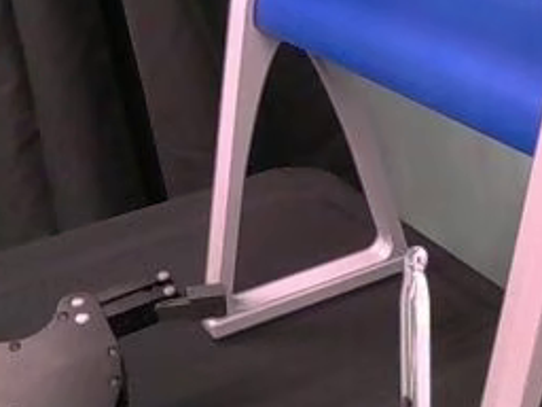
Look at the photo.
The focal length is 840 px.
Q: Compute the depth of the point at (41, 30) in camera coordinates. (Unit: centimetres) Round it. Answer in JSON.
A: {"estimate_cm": 101}
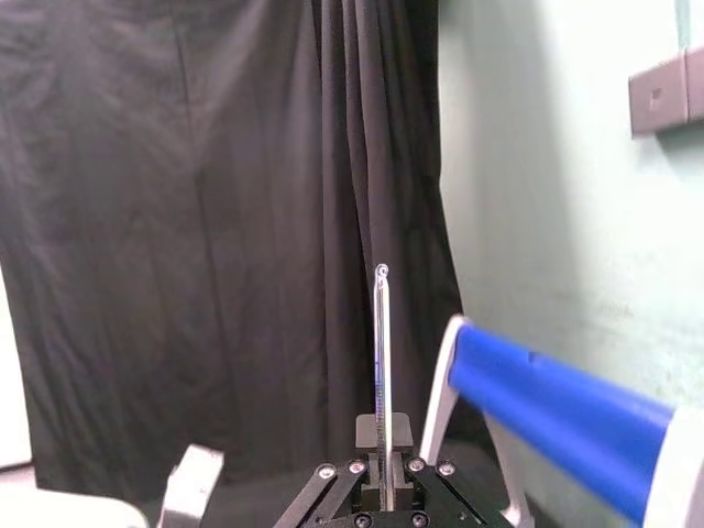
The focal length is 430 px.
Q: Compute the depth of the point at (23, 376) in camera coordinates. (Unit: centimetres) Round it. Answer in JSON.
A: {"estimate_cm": 133}
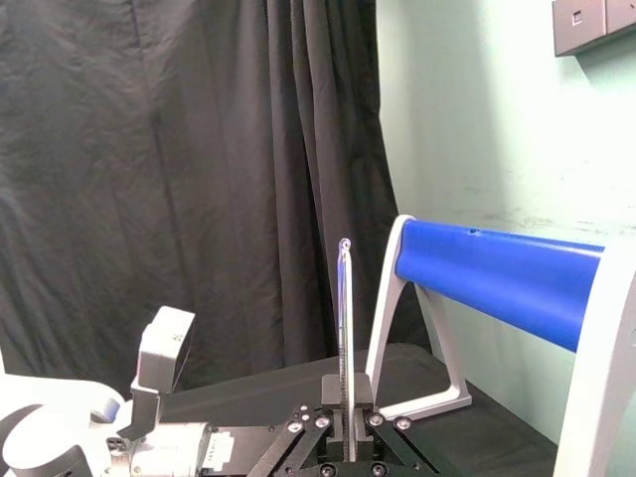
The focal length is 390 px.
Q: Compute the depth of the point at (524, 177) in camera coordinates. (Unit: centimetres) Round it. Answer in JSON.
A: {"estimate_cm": 78}
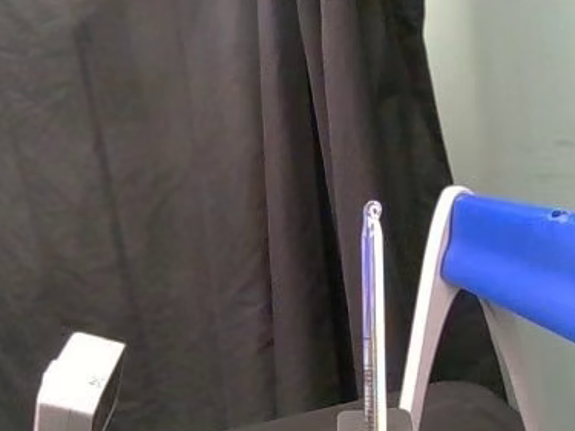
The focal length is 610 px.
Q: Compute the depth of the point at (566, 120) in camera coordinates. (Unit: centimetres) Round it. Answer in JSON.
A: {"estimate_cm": 90}
